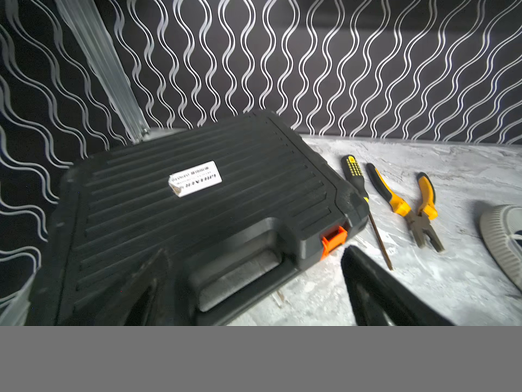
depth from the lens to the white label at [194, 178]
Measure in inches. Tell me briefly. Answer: About 9.9 inches from the camera.
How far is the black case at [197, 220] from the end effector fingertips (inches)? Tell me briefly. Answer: approx 5.3 inches
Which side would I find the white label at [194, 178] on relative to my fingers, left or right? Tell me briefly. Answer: Confirmed: left.
